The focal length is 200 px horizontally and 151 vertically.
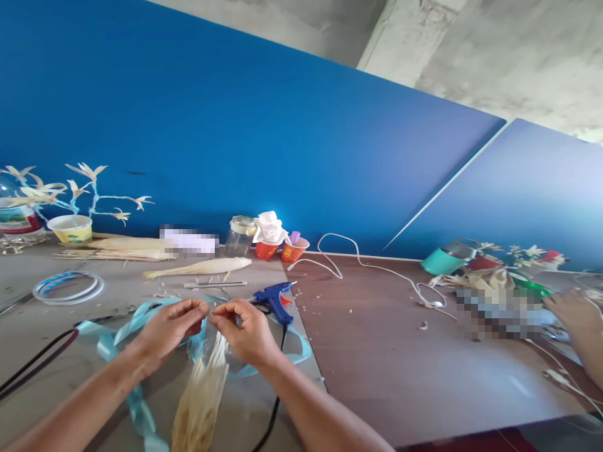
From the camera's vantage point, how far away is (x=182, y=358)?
27.9 cm

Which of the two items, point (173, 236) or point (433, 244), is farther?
point (433, 244)

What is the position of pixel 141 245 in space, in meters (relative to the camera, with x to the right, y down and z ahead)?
(-0.413, 0.067, 0.449)

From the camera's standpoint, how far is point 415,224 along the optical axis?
0.720 metres

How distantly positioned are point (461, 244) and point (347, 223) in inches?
15.78

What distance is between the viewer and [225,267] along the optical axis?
18.33 inches

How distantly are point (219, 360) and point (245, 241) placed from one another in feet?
1.080

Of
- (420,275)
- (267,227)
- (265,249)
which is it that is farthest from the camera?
(420,275)

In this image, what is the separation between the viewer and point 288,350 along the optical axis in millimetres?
347

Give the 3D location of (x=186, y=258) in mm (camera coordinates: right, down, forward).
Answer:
(-303, 116, 484)

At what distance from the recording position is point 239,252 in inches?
21.40

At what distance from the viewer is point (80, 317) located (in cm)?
27.5

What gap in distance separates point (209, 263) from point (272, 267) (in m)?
0.177

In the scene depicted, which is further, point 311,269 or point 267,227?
point 311,269

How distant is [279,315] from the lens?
396 mm

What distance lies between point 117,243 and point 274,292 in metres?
0.412

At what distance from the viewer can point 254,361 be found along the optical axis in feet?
0.794

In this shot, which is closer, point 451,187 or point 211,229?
point 211,229

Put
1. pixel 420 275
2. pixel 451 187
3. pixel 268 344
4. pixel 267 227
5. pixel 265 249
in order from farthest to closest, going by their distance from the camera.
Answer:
pixel 420 275 > pixel 451 187 > pixel 265 249 > pixel 267 227 > pixel 268 344

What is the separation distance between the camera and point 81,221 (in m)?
0.368

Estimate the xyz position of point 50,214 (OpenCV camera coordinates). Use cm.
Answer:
(-57.3, -3.5, 35.9)

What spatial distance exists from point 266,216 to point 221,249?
192 millimetres

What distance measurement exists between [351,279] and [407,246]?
285mm
